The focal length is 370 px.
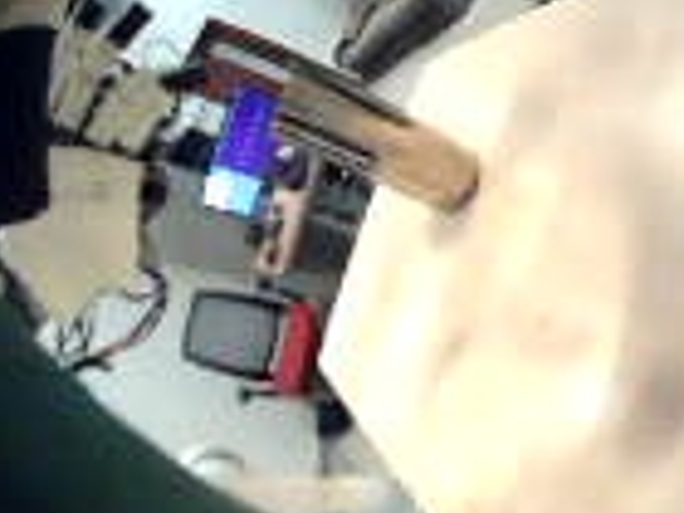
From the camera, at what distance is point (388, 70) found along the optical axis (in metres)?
3.642

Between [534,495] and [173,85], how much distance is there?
448 mm

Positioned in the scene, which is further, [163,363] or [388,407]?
[163,363]

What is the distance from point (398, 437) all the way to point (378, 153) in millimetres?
393

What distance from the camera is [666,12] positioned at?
27.0 centimetres

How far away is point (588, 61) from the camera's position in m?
0.367

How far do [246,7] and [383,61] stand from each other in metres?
1.670

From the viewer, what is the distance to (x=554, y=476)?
24.8cm

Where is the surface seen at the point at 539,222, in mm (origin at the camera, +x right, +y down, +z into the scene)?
(216, -44, 369)

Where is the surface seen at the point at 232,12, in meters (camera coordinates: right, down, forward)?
(-1.321, -2.662, 3.709)

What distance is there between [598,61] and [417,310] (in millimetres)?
424

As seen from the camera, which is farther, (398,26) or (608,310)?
(398,26)

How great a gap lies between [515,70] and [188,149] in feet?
11.187

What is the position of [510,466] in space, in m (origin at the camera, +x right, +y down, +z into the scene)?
(0.158, 0.206, 0.295)

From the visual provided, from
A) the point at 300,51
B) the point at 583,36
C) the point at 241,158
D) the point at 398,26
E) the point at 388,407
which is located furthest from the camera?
the point at 300,51

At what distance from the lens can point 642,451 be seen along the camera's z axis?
186 mm

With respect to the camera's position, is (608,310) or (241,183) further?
(241,183)

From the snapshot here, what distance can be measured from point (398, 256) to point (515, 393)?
1.190 ft

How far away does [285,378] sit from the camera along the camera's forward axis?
6.142 feet

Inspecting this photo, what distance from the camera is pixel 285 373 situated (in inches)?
74.18

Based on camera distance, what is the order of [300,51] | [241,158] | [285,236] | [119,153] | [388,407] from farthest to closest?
1. [300,51]
2. [241,158]
3. [285,236]
4. [388,407]
5. [119,153]

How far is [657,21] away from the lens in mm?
281

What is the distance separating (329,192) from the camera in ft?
5.821
